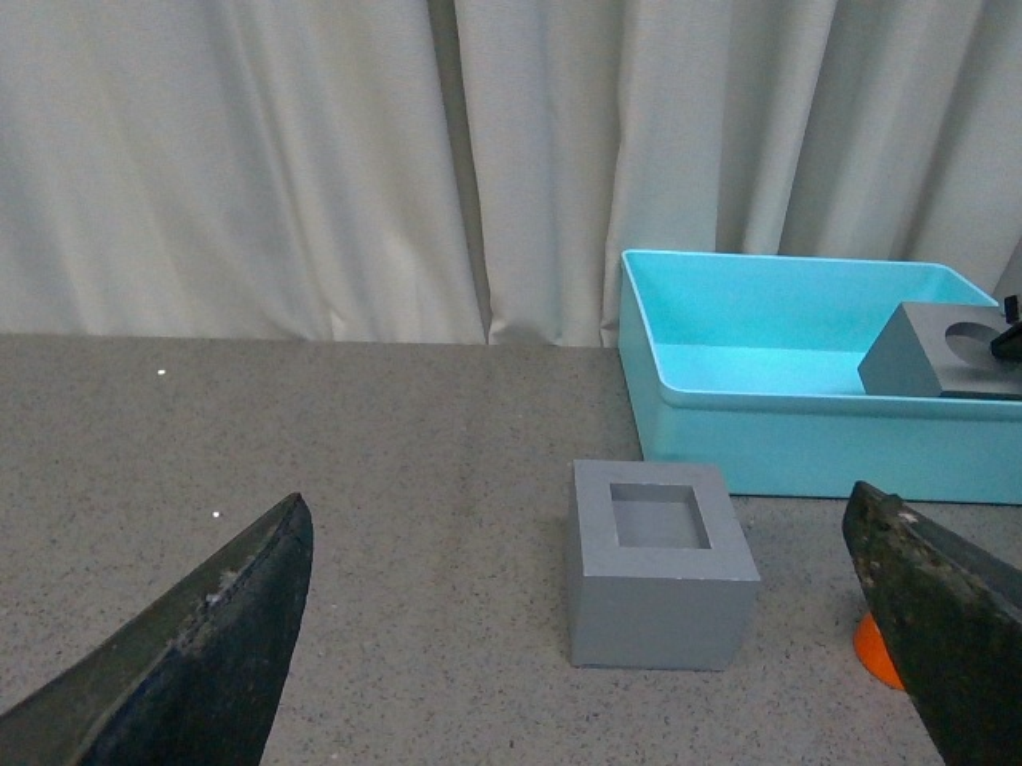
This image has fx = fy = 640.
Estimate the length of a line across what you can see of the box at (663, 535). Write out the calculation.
True span ~ 11.9 cm
Edge pixels: (660, 668), (665, 462)
Span in the image = sqrt((665 - 660)**2 + (668 - 462)**2) = 206 px
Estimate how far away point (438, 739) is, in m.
0.331
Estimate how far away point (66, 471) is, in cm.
48.9
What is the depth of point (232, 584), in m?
0.076
